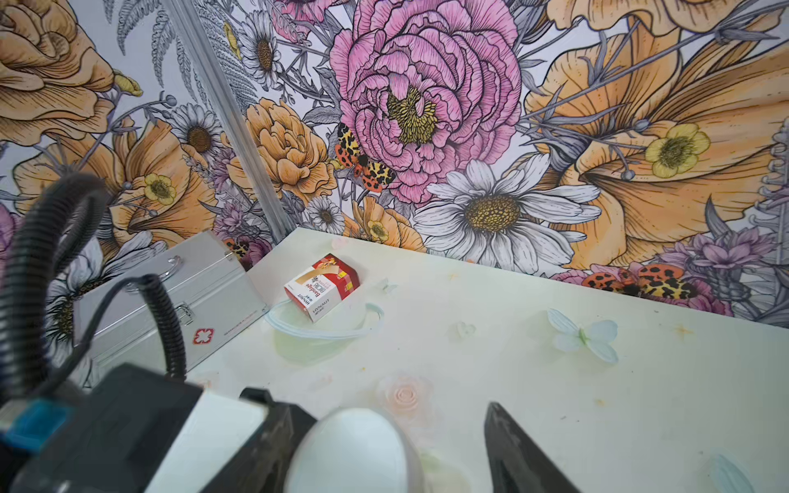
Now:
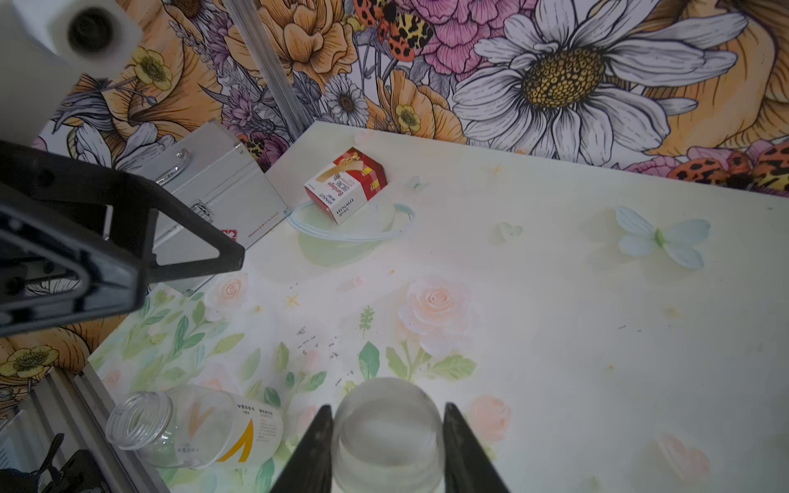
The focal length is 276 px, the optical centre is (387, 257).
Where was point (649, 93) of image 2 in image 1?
[553, 226]
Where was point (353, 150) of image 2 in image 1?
[330, 256]
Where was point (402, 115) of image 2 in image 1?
[373, 228]
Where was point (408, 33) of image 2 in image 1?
[377, 174]
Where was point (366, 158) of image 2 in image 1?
[342, 263]
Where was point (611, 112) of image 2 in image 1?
[531, 237]
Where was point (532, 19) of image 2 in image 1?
[465, 174]
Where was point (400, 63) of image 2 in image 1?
[371, 192]
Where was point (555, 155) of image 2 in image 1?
[497, 265]
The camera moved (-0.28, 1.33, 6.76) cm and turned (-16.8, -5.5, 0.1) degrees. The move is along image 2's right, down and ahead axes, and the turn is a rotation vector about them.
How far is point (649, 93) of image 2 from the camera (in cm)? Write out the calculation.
In image 1: (553, 226)
Lens distortion: small, but non-square pixels can throw off triangulation
Depth ≈ 37.0 cm
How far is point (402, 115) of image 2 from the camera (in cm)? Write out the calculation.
In image 1: (373, 228)
Lens distortion: small, but non-square pixels can throw off triangulation
Depth ≈ 60.7 cm
